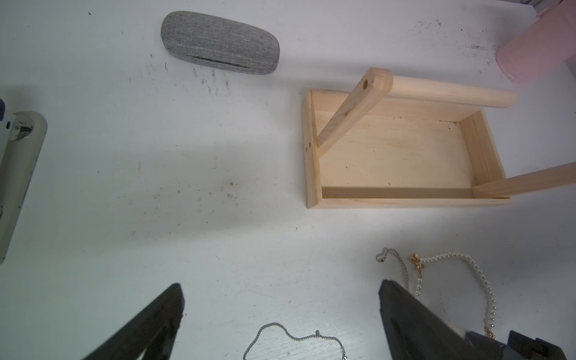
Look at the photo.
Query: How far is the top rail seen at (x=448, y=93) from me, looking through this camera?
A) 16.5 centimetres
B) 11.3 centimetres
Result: A)
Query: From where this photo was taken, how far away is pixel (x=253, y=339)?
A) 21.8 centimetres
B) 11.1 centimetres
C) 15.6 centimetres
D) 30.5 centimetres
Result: A)
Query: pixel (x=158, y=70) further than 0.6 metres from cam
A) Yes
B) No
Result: B)
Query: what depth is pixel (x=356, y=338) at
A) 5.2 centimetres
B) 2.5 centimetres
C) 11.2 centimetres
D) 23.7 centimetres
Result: D)
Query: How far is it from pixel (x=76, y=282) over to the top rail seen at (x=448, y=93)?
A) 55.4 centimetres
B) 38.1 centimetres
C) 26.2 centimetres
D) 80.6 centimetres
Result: B)
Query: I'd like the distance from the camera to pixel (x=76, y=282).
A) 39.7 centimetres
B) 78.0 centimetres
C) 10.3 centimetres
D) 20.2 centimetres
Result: D)
